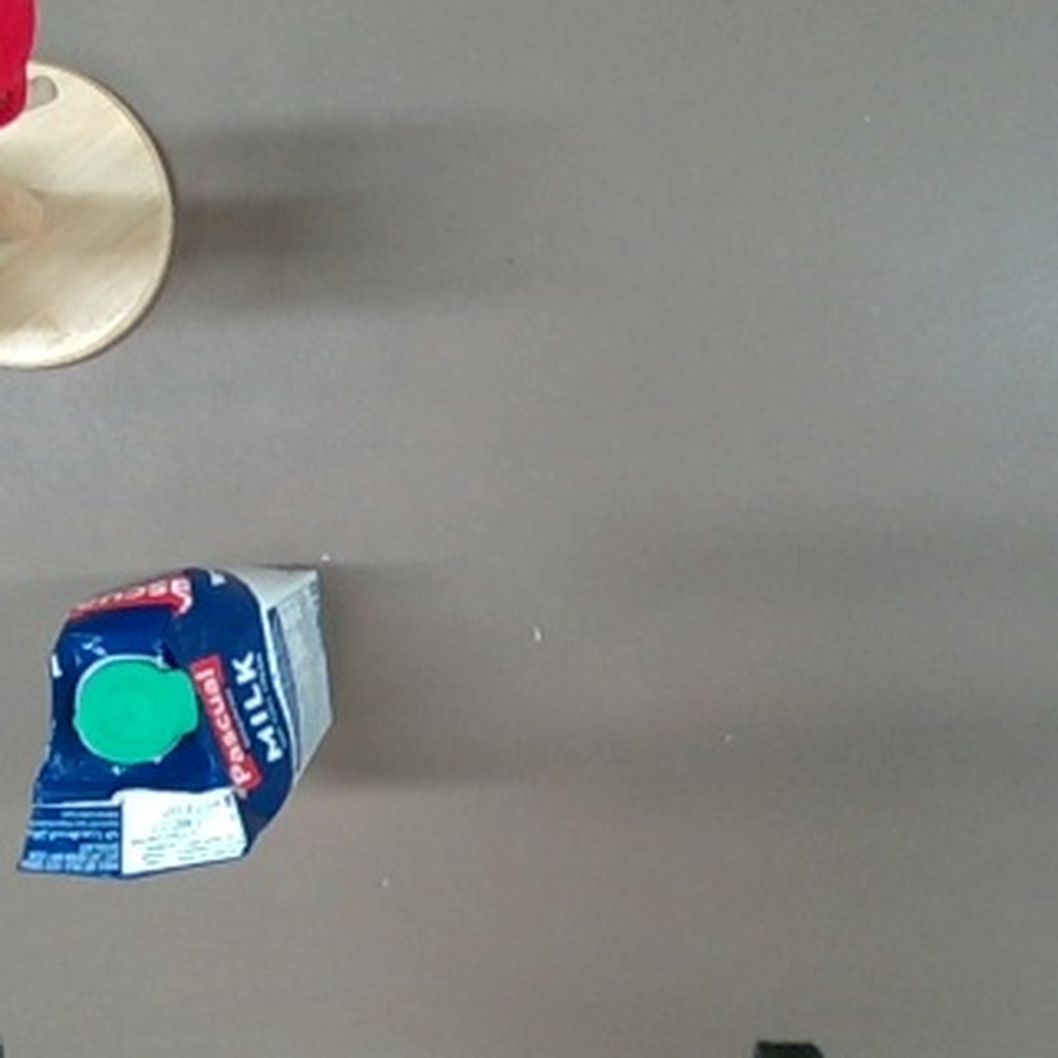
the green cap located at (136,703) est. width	0.036 m.
